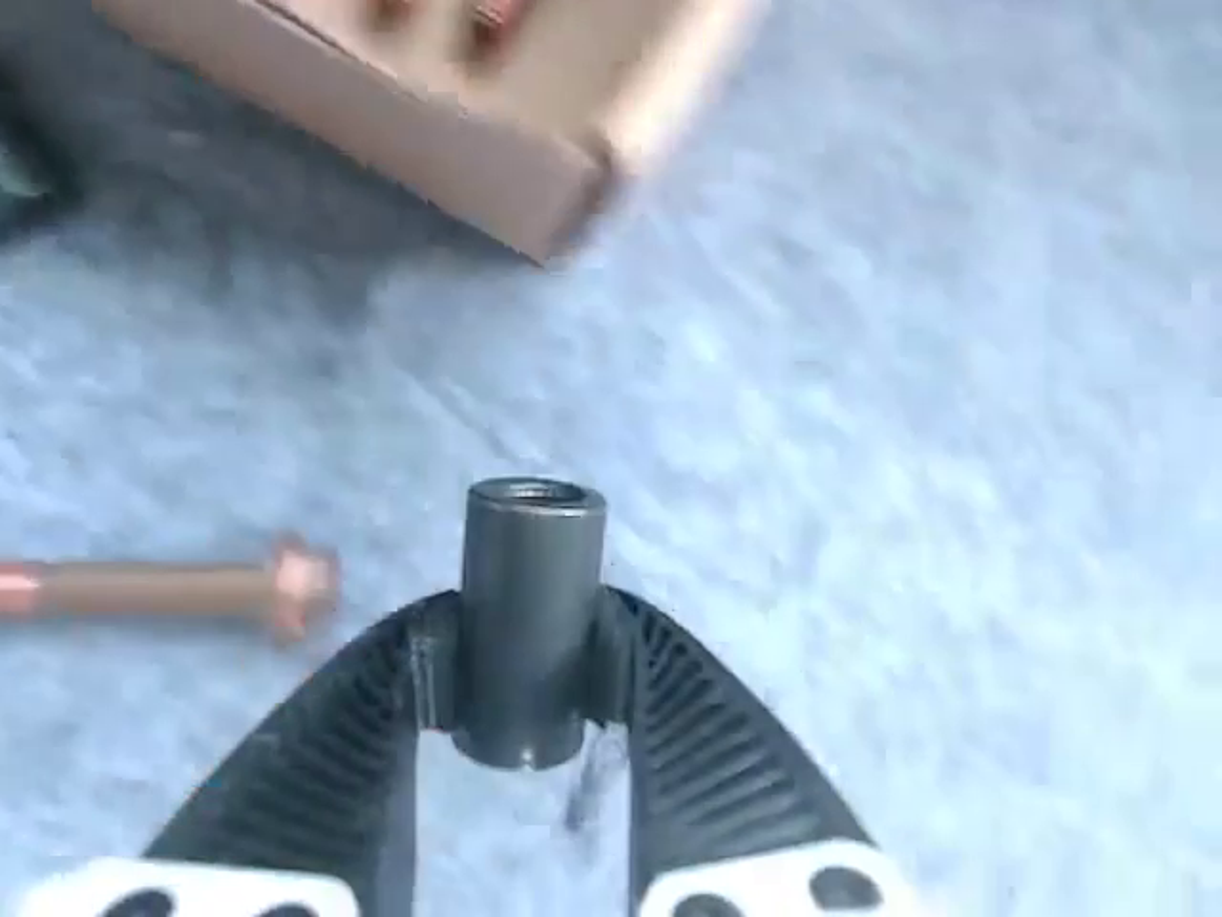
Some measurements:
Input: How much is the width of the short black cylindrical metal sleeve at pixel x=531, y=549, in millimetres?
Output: Approx. 17 millimetres
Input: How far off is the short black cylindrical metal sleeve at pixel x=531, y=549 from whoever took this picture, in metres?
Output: Approx. 0.110 metres
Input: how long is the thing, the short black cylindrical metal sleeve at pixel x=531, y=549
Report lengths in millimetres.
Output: Approx. 38 millimetres
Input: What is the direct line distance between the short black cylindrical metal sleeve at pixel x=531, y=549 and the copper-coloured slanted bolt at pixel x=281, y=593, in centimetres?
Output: Approx. 6.5 centimetres
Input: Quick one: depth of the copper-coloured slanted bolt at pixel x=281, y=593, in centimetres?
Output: Approx. 15.3 centimetres
